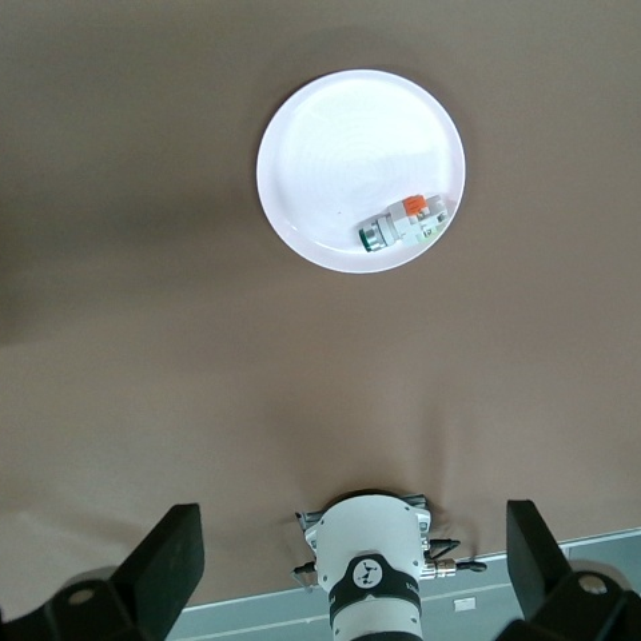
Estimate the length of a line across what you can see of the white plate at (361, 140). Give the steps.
Physical size ≈ 18.4 cm
Opposite edges: (257, 170), (464, 170)
Size in pixels = 464 - 257 = 207 px
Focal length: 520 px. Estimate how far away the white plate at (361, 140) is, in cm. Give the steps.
Distance from the camera = focal length * physical size / size in pixels = 520 * 18.4 / 207 = 46.2 cm
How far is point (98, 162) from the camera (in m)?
0.44
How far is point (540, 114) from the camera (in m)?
0.46
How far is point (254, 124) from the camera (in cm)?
43.7
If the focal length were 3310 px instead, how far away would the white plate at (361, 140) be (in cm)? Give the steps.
Distance from the camera = focal length * physical size / size in pixels = 3310 * 18.4 / 207 = 294.2 cm
